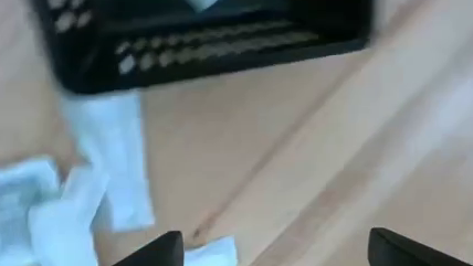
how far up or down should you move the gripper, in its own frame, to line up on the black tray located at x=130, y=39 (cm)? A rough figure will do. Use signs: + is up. +6
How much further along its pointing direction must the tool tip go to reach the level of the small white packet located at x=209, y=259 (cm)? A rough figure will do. 9
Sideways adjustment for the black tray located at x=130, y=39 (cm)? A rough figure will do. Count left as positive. +6
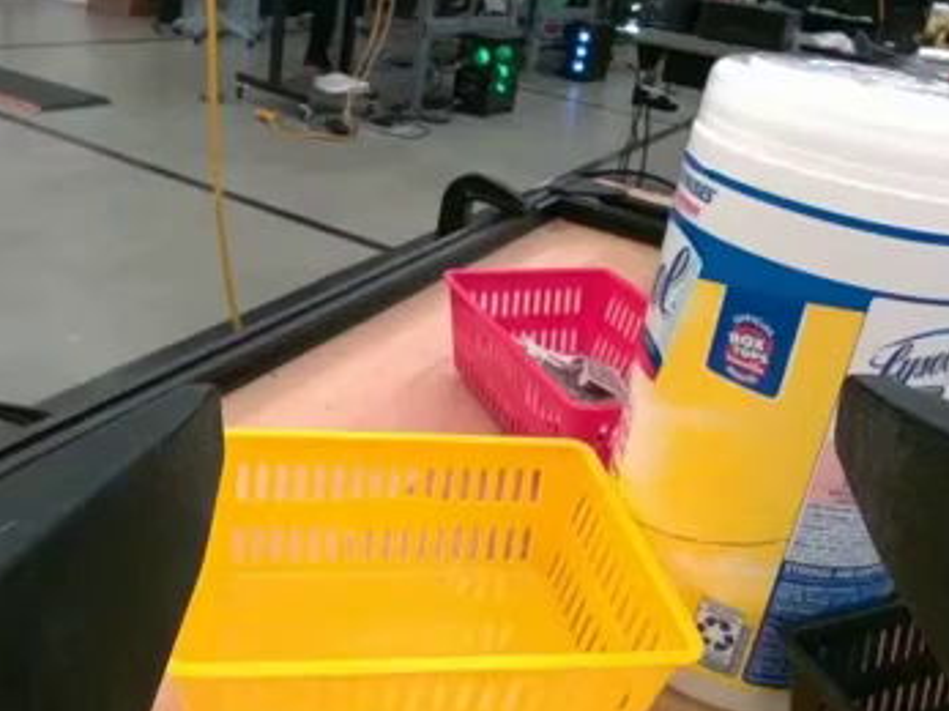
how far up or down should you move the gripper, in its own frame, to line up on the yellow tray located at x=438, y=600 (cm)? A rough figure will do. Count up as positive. -18
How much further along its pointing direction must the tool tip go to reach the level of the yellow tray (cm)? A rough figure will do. 17
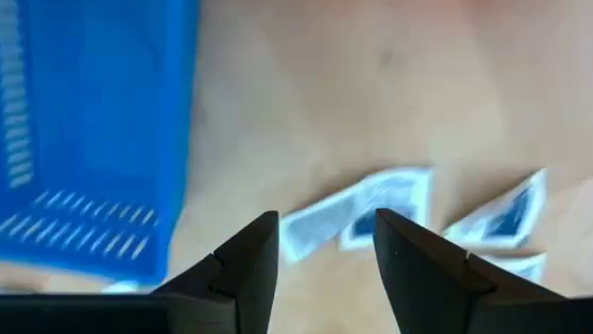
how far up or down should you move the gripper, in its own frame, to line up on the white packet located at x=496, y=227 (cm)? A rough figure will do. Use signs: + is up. -5
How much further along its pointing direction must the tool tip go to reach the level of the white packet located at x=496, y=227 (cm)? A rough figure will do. 8
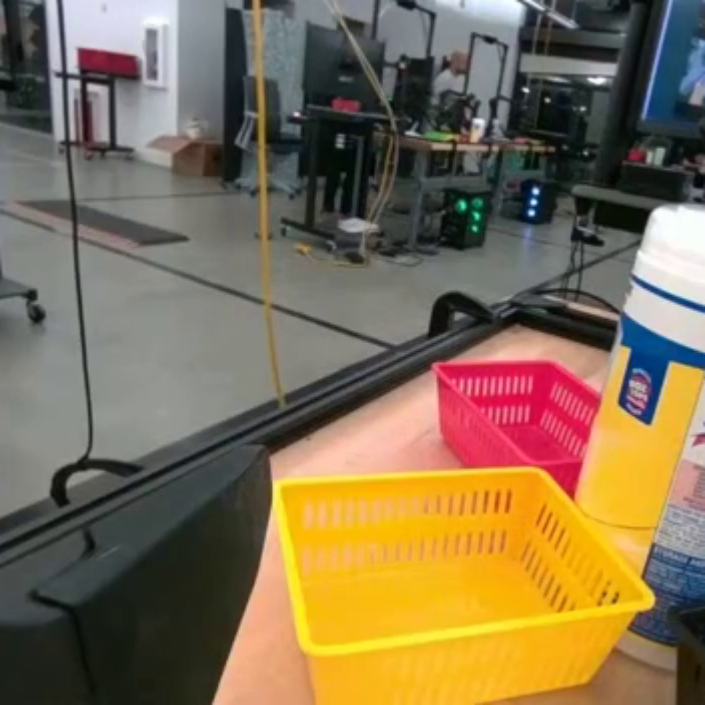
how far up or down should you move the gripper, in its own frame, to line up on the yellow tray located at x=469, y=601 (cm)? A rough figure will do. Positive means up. -18
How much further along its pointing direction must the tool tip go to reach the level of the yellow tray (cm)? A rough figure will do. 18
